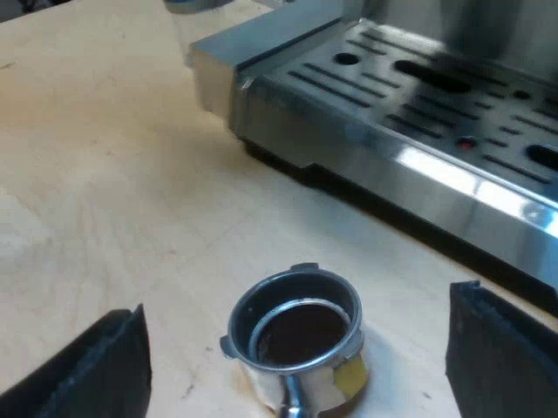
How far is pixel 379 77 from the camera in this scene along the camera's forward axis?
35.0 cm

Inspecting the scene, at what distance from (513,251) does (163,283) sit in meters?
0.185

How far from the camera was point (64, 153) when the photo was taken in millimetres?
389

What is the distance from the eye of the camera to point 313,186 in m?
0.358

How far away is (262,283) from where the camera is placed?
240mm

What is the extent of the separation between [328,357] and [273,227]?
0.137 meters

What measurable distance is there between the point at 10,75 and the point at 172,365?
1.150 ft

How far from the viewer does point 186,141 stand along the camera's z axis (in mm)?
400

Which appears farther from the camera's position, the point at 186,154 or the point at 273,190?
the point at 186,154

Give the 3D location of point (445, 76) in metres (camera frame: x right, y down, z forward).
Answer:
(0.104, -0.093, 0.351)

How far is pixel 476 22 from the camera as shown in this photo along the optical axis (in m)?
0.355

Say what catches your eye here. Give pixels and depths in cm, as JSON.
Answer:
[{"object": "silver holder", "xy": [292, 279], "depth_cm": 24.7}, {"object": "drip tray", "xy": [418, 174], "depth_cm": 28.5}, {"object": "table", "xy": [105, 174], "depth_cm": 37.1}]

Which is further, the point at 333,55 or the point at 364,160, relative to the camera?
the point at 333,55

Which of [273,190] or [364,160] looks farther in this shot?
[273,190]

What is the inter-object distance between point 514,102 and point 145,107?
0.277 meters

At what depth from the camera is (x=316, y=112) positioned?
0.324 m

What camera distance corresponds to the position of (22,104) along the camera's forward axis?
441mm

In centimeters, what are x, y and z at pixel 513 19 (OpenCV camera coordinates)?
(14.3, -12.5, 33.7)
